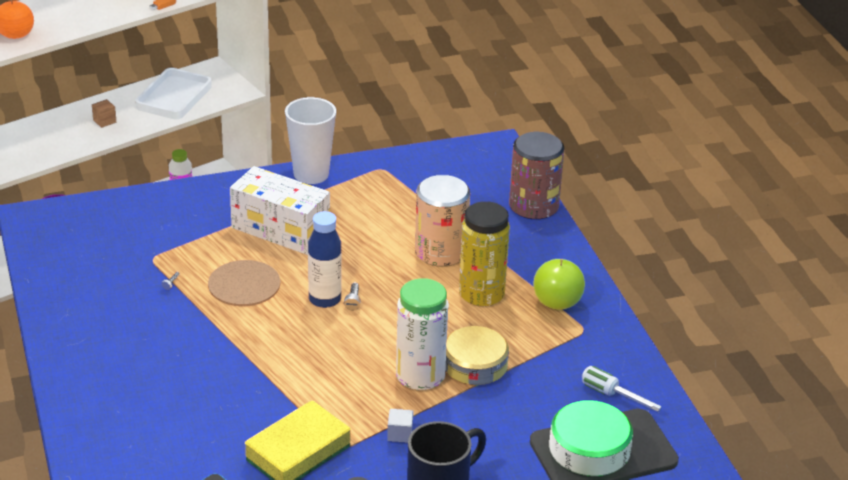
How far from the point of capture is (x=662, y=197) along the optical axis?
3624 millimetres

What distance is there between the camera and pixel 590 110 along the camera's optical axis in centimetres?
389.2

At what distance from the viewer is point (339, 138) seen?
3.77 metres

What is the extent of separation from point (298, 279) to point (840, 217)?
1594 mm

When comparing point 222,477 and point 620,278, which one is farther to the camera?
point 620,278

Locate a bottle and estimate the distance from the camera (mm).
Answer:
[324,262], 2286 mm

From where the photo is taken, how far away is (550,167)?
2.46 meters

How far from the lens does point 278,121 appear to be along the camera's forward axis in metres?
3.82

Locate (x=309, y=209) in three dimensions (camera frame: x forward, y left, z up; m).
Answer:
(2.391, 0.159, 0.042)

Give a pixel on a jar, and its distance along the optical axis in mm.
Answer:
[421, 334], 2141 mm

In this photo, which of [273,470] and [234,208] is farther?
[234,208]

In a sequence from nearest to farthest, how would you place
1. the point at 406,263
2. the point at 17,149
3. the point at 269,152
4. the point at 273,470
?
the point at 273,470 < the point at 406,263 < the point at 17,149 < the point at 269,152

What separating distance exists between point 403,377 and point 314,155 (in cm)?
47.3

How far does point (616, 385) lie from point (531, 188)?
392mm

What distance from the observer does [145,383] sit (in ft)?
7.22

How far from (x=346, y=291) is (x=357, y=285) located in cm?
2.2

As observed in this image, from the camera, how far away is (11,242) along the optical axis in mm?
2433

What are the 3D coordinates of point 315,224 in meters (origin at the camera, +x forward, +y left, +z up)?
(2.265, 0.143, 0.020)

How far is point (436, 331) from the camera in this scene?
2145 mm
